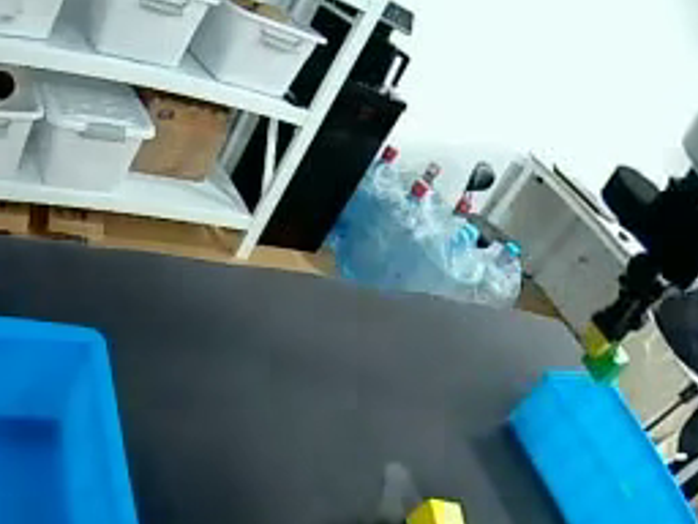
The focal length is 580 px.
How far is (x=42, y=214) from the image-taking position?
59.39 inches

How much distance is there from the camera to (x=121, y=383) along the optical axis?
0.341m

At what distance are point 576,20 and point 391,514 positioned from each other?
9.394ft

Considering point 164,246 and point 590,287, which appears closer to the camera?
point 164,246

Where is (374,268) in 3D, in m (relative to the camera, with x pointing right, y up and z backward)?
(0.092, -0.022, -2.042)

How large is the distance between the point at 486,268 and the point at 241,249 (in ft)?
2.764

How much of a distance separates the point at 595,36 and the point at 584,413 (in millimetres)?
2679

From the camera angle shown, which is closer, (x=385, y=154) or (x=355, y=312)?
(x=355, y=312)

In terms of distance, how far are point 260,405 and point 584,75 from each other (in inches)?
118.46

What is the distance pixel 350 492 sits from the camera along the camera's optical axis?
0.380 metres

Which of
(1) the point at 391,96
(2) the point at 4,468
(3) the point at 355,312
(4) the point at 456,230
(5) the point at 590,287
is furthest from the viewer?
(5) the point at 590,287

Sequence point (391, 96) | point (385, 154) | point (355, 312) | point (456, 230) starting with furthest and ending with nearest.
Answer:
point (385, 154) > point (456, 230) > point (391, 96) > point (355, 312)

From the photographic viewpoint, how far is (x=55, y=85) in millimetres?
1391

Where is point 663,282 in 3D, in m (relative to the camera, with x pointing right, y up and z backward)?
(0.256, -0.003, -0.414)

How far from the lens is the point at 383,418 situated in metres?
0.466

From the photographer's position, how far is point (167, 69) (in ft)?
4.525

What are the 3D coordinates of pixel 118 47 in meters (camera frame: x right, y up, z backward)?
(-0.532, 0.557, -1.285)

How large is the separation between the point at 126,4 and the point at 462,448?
123.8 cm

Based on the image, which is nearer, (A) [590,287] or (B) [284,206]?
(B) [284,206]

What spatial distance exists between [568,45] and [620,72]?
0.495m

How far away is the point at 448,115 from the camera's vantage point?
2.641 m

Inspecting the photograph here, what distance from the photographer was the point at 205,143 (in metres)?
1.728

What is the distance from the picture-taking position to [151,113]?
5.170 ft
